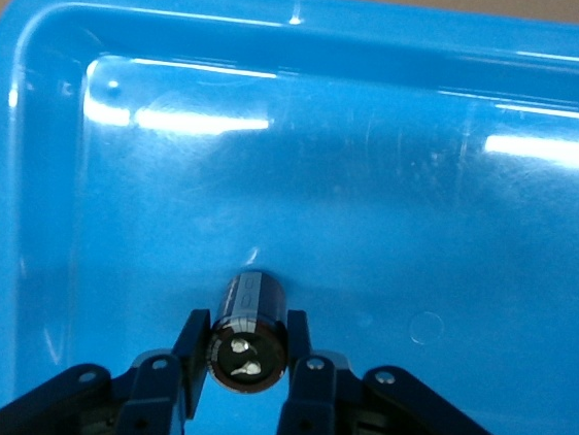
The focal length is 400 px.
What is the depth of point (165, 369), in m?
0.12
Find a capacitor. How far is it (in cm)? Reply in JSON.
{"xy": [246, 352], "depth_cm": 13.8}
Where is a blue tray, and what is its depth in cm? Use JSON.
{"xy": [394, 157], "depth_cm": 17.9}
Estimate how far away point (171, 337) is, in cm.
19.6
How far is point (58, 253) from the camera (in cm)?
18.3
